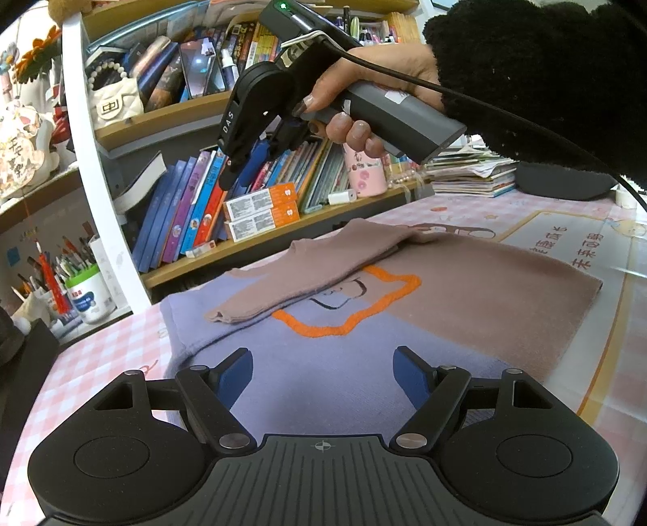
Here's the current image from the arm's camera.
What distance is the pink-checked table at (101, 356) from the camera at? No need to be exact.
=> It's 33 centimetres away.
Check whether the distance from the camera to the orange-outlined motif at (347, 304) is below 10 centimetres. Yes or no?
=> no
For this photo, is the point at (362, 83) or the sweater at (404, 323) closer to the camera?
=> Pretty sure it's the point at (362, 83).
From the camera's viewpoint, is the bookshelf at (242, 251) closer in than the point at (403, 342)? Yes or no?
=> no
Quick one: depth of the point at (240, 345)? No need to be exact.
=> Close to 27 centimetres.
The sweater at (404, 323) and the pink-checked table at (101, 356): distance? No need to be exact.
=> 40 centimetres or so.
